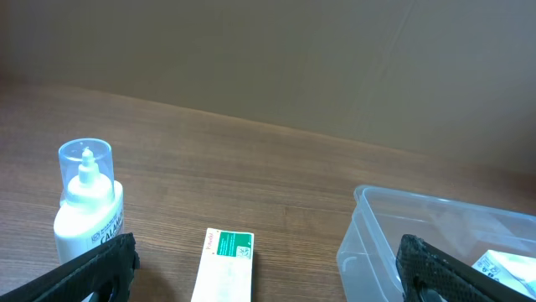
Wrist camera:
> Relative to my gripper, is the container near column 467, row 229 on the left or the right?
Right.
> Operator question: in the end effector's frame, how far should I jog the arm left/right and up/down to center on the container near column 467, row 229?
9.3 inches to the right, 5.9 inches down.
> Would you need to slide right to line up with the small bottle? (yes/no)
No.
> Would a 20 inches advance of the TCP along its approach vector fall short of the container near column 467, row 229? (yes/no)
No.
